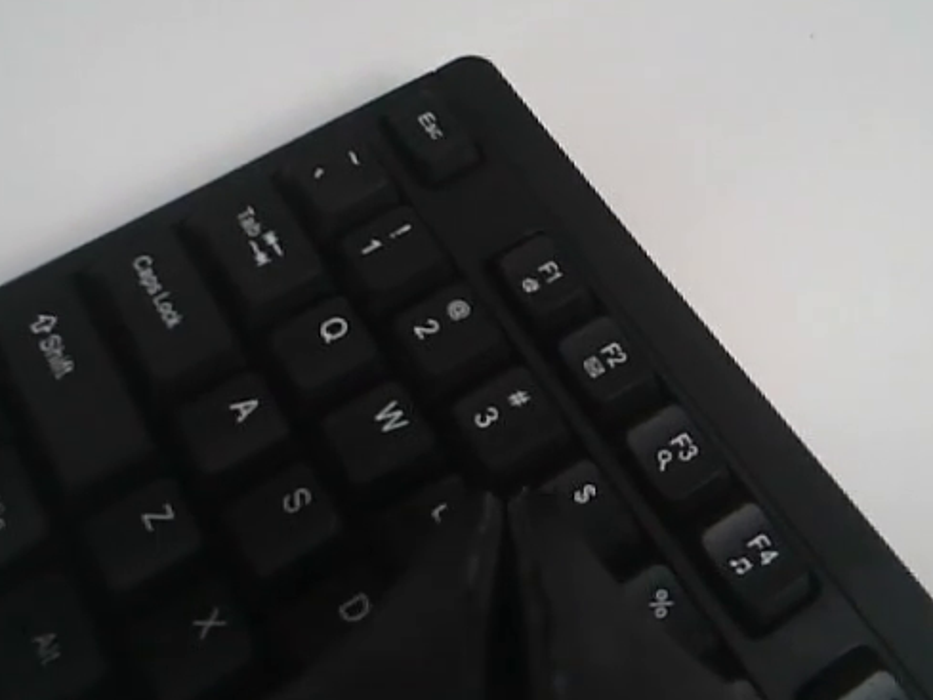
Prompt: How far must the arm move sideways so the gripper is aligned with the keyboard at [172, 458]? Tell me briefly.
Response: About 52 mm left.

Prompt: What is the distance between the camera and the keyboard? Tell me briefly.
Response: Roughly 151 mm.

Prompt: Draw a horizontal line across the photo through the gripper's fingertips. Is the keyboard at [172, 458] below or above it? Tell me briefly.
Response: The keyboard at [172, 458] appears above the gripper's fingertips in the photo.

